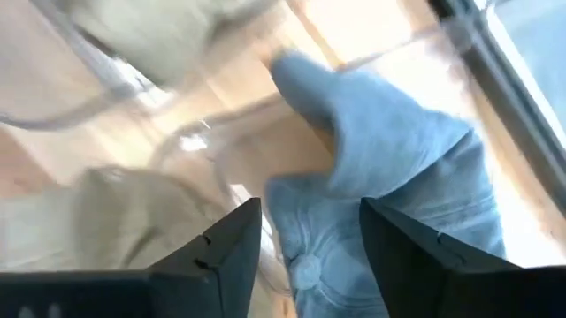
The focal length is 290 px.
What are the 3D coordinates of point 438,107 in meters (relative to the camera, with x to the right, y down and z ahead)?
(0.129, -0.044, 0.244)

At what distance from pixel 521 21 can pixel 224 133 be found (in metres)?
0.255

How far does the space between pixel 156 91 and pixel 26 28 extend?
3.87 inches

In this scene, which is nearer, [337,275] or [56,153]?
[337,275]

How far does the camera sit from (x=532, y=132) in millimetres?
242

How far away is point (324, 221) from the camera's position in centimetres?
13.5

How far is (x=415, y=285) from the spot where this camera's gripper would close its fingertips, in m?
0.046

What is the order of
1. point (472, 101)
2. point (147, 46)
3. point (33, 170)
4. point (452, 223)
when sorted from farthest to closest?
point (472, 101), point (33, 170), point (452, 223), point (147, 46)

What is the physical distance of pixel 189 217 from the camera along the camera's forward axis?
229 mm

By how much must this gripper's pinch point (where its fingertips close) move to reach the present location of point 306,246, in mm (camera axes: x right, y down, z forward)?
(-2, 23, 27)

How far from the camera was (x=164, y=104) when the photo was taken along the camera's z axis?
8.70 inches

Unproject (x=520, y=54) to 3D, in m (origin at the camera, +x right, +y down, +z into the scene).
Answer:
(0.183, -0.083, 0.224)

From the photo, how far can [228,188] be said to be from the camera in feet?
0.762

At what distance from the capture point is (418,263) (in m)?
0.068

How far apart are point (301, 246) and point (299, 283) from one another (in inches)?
0.71

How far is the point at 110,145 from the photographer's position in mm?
219

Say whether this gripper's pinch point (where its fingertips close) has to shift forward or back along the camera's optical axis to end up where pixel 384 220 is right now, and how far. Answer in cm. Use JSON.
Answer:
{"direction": "back", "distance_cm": 2.4}

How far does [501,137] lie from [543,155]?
37 millimetres

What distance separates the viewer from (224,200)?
233 mm

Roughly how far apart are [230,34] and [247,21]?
1.6 cm

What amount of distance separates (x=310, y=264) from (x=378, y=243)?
0.180ft

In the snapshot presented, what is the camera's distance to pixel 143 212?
0.214 m

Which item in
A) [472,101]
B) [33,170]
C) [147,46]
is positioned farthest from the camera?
[472,101]

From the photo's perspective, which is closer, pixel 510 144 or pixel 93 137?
pixel 93 137

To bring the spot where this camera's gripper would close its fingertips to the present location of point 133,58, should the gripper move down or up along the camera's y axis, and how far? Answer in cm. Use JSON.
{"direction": "up", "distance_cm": 5.8}

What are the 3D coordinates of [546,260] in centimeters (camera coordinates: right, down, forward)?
(24.5, 9.6, 27.0)

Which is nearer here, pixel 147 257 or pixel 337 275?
pixel 337 275
